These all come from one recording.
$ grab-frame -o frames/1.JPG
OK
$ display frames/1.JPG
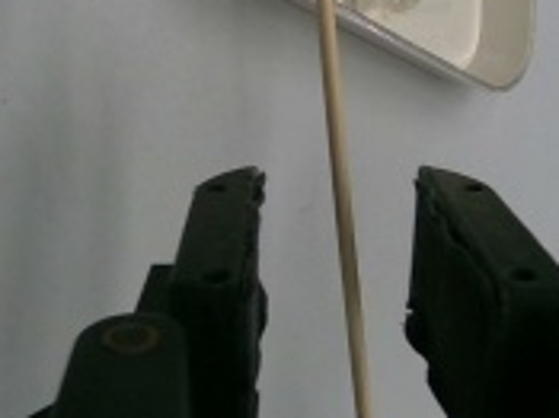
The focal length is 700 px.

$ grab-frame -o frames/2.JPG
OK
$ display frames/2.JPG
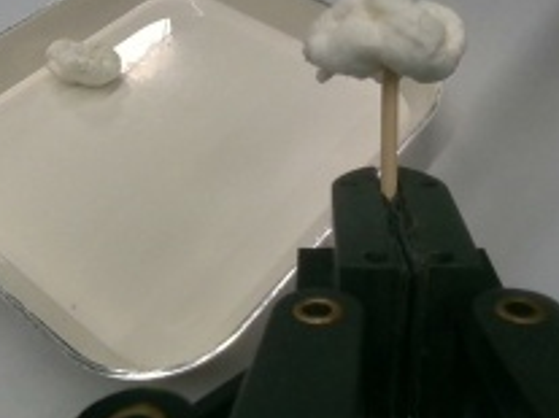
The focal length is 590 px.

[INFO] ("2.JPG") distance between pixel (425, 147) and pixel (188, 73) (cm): 9.5
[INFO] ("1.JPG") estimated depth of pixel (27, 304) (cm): 12.8
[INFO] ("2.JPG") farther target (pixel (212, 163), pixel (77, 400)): pixel (212, 163)
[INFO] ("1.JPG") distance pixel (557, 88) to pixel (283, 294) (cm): 18.5
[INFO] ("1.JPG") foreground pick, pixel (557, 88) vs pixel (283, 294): pixel (283, 294)
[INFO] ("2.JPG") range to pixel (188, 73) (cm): 22.9
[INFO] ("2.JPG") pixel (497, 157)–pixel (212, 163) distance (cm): 9.9
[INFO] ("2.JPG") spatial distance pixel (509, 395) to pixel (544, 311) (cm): 1.4
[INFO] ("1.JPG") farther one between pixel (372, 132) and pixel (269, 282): pixel (372, 132)
